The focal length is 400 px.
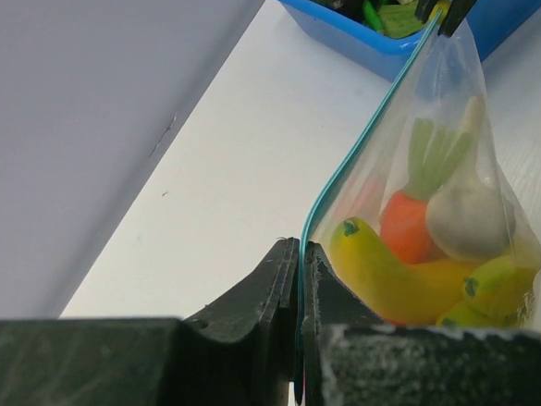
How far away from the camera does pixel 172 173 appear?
2.377ft

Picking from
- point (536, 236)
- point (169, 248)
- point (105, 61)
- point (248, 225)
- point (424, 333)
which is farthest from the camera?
point (105, 61)

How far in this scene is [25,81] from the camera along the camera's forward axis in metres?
0.633

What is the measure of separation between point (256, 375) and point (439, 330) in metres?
0.033

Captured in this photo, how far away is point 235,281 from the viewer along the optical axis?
0.529m

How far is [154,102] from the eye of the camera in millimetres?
784

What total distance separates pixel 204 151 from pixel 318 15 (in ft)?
1.012

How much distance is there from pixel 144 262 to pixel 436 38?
1.814 ft

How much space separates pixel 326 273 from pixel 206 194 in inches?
21.57

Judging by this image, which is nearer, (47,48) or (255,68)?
(47,48)

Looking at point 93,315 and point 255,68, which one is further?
point 255,68

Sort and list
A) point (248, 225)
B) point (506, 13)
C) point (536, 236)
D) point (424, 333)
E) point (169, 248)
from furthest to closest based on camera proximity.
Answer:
1. point (169, 248)
2. point (248, 225)
3. point (506, 13)
4. point (536, 236)
5. point (424, 333)

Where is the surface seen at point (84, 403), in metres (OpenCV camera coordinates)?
(-0.014, 0.015, 0.032)

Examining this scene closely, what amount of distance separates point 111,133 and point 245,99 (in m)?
0.244

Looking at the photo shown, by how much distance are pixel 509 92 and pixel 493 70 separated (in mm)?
41

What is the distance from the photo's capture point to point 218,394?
1.98 inches

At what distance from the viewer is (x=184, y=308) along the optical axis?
556 mm

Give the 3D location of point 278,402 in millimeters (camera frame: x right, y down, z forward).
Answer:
(2, 46, 91)

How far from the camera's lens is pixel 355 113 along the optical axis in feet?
1.820

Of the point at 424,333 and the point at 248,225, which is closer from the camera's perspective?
the point at 424,333

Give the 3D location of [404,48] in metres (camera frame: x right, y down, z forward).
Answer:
(0.135, -0.155, 0.389)

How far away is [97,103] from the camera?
0.710 m

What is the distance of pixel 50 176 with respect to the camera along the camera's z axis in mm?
686
